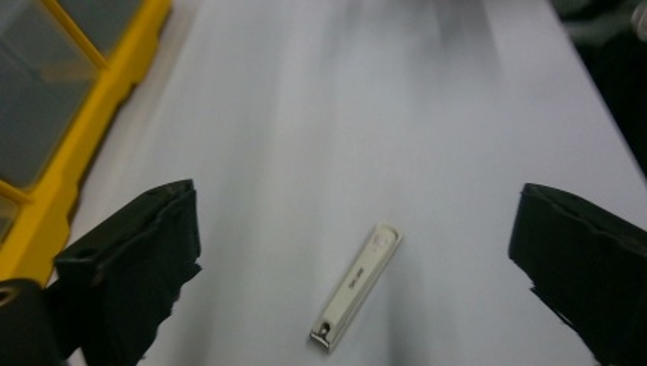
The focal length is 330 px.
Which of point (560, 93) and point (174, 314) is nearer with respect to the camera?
point (174, 314)

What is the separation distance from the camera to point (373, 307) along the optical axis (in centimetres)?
16.6

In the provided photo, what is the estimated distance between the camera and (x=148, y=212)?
73mm

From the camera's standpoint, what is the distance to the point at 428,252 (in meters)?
0.18

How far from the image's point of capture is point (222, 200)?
21.2 centimetres

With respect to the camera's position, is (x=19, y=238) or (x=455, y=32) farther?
(x=455, y=32)

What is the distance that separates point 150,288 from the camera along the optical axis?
70 mm

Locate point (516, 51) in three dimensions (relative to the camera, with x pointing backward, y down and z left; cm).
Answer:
(-24.6, -9.9, -14.4)

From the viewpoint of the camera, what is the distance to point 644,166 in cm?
18.9

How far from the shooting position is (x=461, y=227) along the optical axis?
0.18 m

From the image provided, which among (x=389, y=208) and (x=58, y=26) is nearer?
(x=389, y=208)

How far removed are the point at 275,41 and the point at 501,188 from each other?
219mm

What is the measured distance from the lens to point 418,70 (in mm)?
250

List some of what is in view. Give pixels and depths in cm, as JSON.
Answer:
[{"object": "clipper", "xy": [356, 288], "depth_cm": 15.8}]

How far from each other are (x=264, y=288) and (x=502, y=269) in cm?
12.4

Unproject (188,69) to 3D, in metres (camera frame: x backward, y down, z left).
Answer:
(-0.289, -0.100, 0.118)

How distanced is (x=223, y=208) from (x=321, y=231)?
65 millimetres

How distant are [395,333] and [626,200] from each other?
14.5 centimetres
